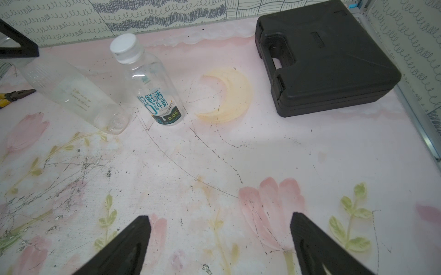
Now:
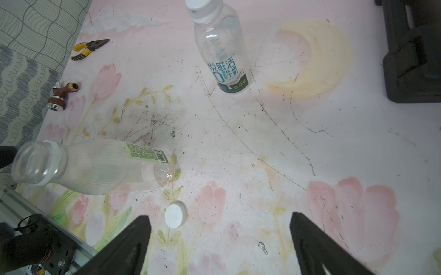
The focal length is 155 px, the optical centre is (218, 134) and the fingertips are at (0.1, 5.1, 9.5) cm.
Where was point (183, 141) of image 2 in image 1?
[120, 179]
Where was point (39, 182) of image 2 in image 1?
out of view
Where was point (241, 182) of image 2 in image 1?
[182, 207]
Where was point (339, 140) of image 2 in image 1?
[255, 150]
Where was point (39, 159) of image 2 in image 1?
out of view
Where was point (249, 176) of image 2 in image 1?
[188, 198]
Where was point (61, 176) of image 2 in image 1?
out of view
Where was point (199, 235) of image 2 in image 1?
out of view
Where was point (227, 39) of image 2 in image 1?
[155, 79]
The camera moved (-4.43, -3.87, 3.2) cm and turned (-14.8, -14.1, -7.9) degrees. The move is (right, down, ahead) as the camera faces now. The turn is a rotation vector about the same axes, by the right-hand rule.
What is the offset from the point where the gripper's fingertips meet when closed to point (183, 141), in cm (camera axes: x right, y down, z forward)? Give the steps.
In image 1: (120, 179)
Lens distortion: small
Corrected for the turn = (120, 179) rotated by (14.8, 14.1, 7.9) degrees = (167, 126)
Shift in x = 167 − 183 = -16 px
Pixels from centre = 167 − 218 = -51 px
Depth = (focal length × move right − pixels from centre × move ahead) / shift = (155 × (-4.43) − (-51) × 3.2) / (-16) = (-686.65 − (-163.2)) / (-16) = -523.45 / (-16) = 32.7 cm
Right of the camera = (x − centre x) × depth / focal length = (183 − 218) × 32.7 / 155 = -7.4 cm
Down from the camera = (y − centre y) × depth / focal length = (141 − 134) × 32.7 / 155 = 1.5 cm
Offset = (right, down, depth) − fingertips = (-7.4, 1.5, 32.7) − (0.1, 5.1, 9.5) = (-7.5, -3.6, 23.2) cm
Would closing now pinch that exact spot? no
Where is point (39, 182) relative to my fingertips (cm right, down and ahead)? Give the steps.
In image 1: out of view, so can't triangulate
Estimated depth ≈ 14.3 cm
Right of the camera ≈ -16.6 cm
Down from the camera ≈ 4.2 cm
Offset = (right, down, depth) − fingertips = (-16.6, 4.2, 14.3) − (0.1, 5.1, 9.5) = (-16.7, -0.9, 4.8) cm
Would closing now pinch that exact spot? no
